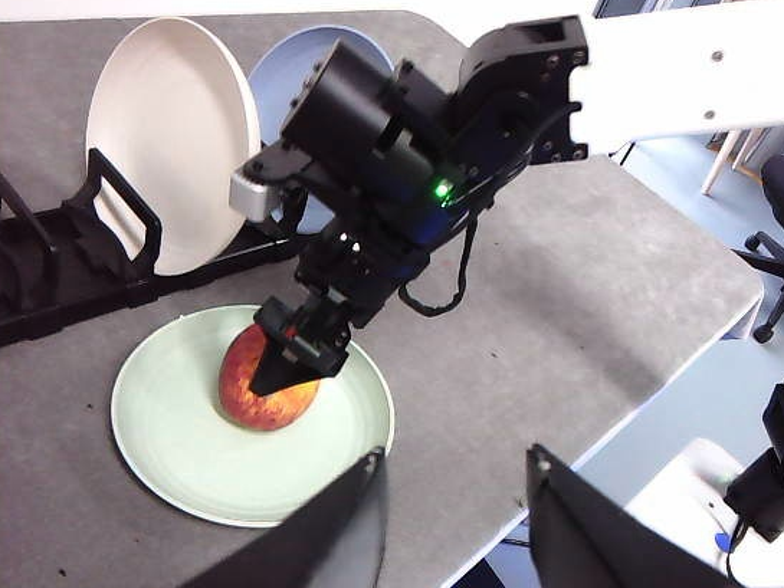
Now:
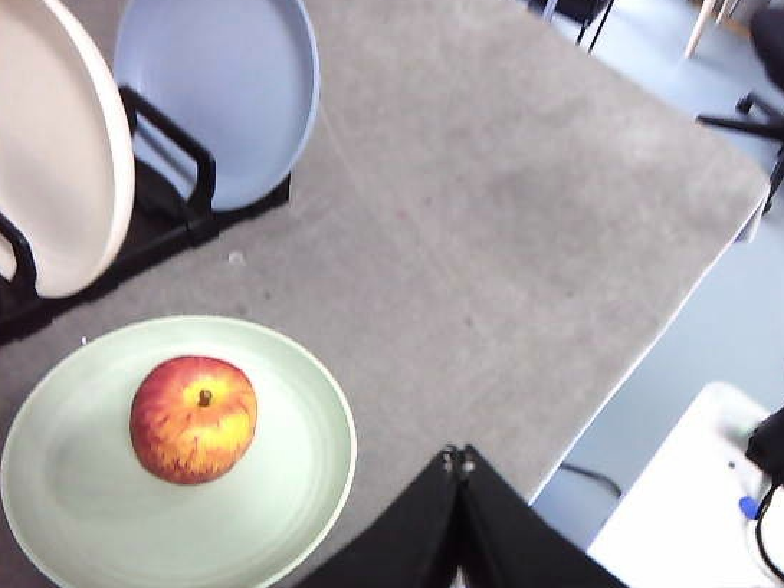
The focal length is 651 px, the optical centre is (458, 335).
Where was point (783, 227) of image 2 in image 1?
[782, 355]
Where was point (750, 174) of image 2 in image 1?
[747, 276]
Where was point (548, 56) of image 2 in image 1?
[580, 161]
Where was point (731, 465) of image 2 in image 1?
[710, 504]
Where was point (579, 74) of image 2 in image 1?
[604, 177]
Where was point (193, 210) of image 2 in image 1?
[281, 232]
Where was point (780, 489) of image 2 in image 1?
[751, 530]
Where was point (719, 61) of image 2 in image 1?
[733, 201]
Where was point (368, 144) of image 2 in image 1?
hidden
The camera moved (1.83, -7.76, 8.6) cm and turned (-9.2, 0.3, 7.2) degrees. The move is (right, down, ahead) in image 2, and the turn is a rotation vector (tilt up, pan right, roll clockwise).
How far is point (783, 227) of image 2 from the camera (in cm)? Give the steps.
Same point in image 1: (782, 355)
Lens distortion: small
With the camera's turn undone = (782, 355) rotated by (9.2, -0.3, -7.2) degrees = (775, 209)
Disparity in y = 209 - 227 = -18 px
Pixels from centre = 209 - 335 = -126 px
Depth = (focal length * move down - pixels from centre * move ahead) / disparity = (651 * (-7.76) - (-126) * 8.6) / (-18) = (-5051.76 - (-1083.6)) / (-18) = -3968.16 / (-18) = 220.5 cm
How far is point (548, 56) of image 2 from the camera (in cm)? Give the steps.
Same point in image 1: (580, 161)
Lens distortion: small
With the camera's turn undone = (580, 161) rotated by (9.2, -0.3, -7.2) degrees = (553, 28)
Disparity in y = 28 - 56 = -28 px
Pixels from centre = 28 - 335 = -307 px
Depth = (focal length * move down - pixels from centre * move ahead) / disparity = (651 * (-7.76) - (-307) * 8.6) / (-28) = (-5051.76 - (-2640.2)) / (-28) = -2411.56 / (-28) = 86.1 cm
